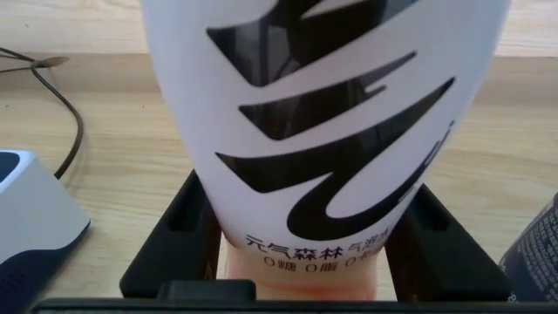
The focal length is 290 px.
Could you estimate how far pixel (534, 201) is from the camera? 0.189 m
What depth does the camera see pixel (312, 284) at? 0.087 m
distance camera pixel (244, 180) 0.064 m
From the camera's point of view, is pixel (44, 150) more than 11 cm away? yes
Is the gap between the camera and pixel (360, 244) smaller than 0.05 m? no
